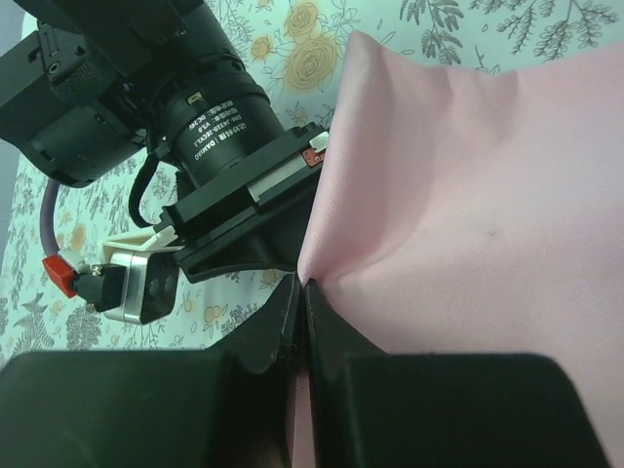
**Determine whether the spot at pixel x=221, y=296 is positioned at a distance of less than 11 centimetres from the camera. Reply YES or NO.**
NO.

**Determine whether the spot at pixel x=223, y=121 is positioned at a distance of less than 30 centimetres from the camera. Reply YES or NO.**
YES.

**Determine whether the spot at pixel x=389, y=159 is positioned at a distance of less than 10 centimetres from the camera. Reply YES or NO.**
NO.

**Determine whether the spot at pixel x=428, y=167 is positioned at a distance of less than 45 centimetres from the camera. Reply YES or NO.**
YES.

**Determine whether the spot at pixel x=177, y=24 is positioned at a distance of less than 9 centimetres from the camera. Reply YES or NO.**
NO.

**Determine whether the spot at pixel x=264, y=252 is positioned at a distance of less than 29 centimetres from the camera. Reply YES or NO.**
YES.

